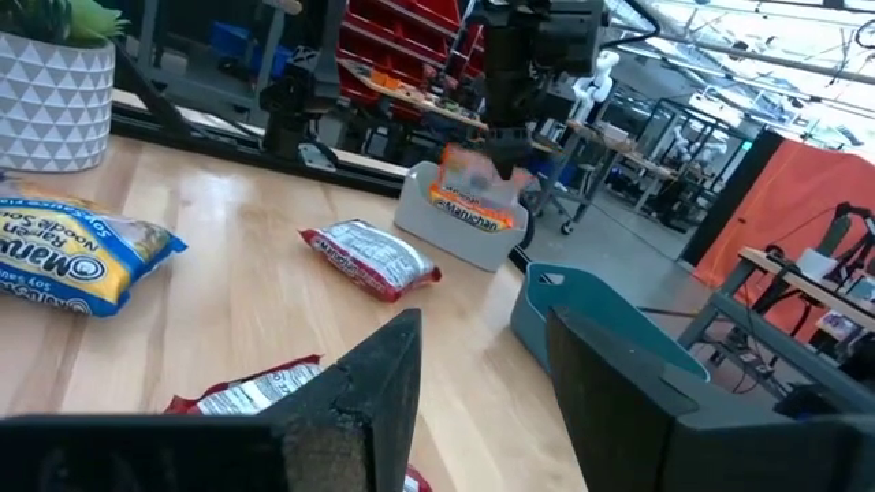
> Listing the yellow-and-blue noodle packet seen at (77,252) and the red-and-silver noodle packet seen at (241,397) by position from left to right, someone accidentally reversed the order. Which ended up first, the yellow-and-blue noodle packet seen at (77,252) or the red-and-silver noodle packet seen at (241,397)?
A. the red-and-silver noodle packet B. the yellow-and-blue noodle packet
A
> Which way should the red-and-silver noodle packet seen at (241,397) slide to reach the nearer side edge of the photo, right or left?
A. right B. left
B
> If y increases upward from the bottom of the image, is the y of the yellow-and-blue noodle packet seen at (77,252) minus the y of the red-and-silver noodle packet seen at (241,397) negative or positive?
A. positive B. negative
A
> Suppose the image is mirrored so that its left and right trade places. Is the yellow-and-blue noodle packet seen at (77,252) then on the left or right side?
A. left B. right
B
